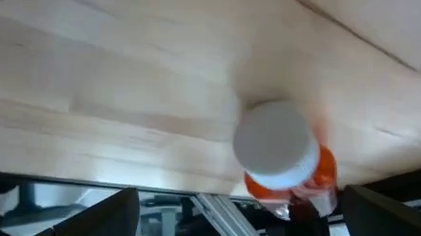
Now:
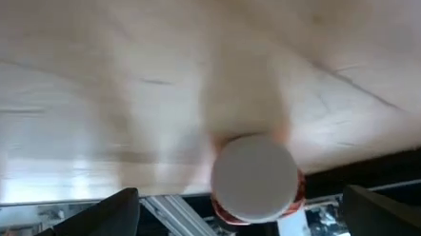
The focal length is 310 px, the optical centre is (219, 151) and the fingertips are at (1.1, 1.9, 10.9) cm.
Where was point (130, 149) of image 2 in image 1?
[175, 114]
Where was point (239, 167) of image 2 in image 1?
[261, 130]
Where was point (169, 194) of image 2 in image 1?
[218, 194]
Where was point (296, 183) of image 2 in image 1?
[314, 157]
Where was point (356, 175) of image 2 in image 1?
[414, 183]
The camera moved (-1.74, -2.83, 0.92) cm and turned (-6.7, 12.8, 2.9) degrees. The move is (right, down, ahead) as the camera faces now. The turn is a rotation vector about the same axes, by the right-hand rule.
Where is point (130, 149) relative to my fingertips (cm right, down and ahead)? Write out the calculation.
Match in image 1: (175, 114)
Lens distortion: small
With the camera's turn undone = (175, 114) rotated by (6.7, -12.8, -2.9) degrees = (96, 77)
Disparity in y = 77 − 149 = -72 px
Pixels from centre = 77 − 151 = -74 px
Depth = (focal length × move down − pixels from centre × move ahead) ÷ disparity = (310 × (-2.83) − (-74) × 0.92) ÷ (-72) = (-877.3 − (-68.08)) ÷ (-72) = -809.22 ÷ (-72) = 11.2 cm
Right of the camera = (x − centre x) × depth ÷ focal length = (130 − 219) × 11.2 ÷ 310 = -3.2 cm
Down from the camera = (y − centre y) × depth ÷ focal length = (149 − 151) × 11.2 ÷ 310 = -0.1 cm
From the fingertips = (right, down, depth) − fingertips = (-3.2, -0.1, 11.2) − (1.1, 1.9, 10.9) = (-4.3, -2.0, 0.3) cm
Between the fingers? maybe
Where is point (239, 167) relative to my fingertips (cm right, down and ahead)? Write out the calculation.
Match in image 1: (261, 130)
Lens distortion: small
With the camera's turn undone = (261, 130) rotated by (6.7, -12.8, -2.9) degrees = (189, 93)
Disparity in y = 93 − 167 = -74 px
Pixels from centre = 93 − 151 = -58 px
Depth = (focal length × move down − pixels from centre × move ahead) ÷ disparity = (310 × (-2.83) − (-58) × 0.92) ÷ (-74) = (-877.3 − (-53.36)) ÷ (-74) = -823.94 ÷ (-74) = 11.1 cm
Right of the camera = (x − centre x) × depth ÷ focal length = (239 − 219) × 11.1 ÷ 310 = 0.7 cm
Down from the camera = (y − centre y) × depth ÷ focal length = (167 − 151) × 11.1 ÷ 310 = 0.6 cm
From the fingertips = (right, down, depth) − fingertips = (0.7, 0.6, 11.1) − (1.1, 1.9, 10.9) = (-0.4, -1.3, 0.2) cm
Between the fingers? maybe
